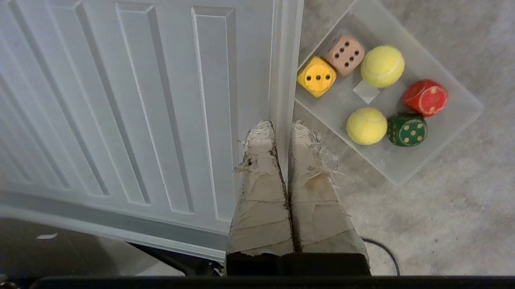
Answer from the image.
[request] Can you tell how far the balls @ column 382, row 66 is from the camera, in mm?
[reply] 388 mm
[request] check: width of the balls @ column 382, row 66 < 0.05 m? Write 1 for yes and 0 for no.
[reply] 0
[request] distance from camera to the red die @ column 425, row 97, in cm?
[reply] 40.7 cm
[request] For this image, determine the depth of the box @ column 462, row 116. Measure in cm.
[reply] 39.7 cm
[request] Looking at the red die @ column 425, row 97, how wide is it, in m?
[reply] 0.061 m
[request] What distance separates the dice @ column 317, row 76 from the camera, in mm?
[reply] 409 mm
